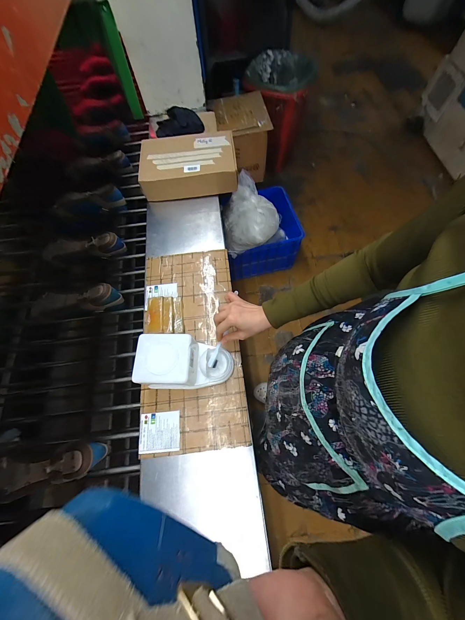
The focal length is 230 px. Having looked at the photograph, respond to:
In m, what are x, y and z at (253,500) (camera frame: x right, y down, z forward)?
(0.040, 0.366, 0.436)

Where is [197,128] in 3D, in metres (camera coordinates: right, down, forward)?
(-0.134, -0.699, 0.879)

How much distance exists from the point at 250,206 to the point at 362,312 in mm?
879

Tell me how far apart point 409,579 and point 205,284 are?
0.568 metres

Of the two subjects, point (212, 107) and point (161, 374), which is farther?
point (212, 107)

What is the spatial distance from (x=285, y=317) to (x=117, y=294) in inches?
19.42

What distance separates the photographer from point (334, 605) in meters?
0.141

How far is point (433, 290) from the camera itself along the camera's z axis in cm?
18.1

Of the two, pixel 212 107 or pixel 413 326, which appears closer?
pixel 413 326

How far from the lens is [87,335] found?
93.4 cm

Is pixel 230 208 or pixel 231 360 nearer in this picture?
pixel 231 360

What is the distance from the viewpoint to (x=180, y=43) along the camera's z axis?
797 millimetres

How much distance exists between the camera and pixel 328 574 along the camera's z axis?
0.519 ft

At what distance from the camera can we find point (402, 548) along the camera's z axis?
8.89 inches

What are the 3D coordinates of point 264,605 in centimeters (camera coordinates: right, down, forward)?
(1.9, 17.3, 13.4)

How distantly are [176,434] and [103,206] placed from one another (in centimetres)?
77.8

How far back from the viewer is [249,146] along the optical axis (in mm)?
1156

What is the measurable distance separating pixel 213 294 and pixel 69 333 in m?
0.718

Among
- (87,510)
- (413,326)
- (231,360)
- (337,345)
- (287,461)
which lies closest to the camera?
(87,510)

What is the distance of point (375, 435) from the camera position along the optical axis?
0.165 m

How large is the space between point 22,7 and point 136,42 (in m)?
0.631

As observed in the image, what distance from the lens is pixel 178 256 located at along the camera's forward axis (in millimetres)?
665

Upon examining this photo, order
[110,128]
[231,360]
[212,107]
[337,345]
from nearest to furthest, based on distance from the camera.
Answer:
[337,345] → [231,360] → [110,128] → [212,107]
